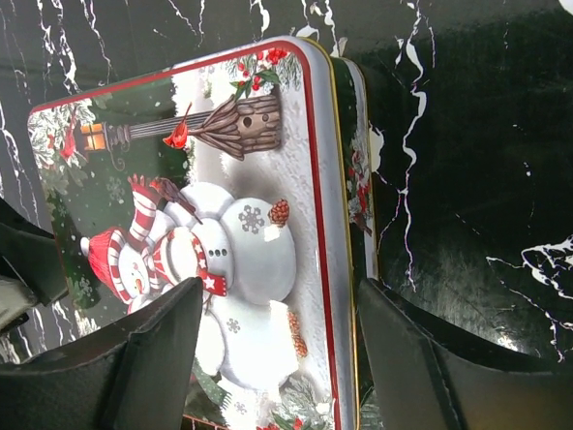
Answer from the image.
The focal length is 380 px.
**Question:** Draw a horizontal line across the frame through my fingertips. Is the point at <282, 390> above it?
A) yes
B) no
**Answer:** B

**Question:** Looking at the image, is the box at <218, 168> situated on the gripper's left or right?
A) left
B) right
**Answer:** A

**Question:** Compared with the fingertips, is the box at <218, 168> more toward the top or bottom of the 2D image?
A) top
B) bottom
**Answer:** A

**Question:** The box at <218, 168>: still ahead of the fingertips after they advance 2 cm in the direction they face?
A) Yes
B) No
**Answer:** A

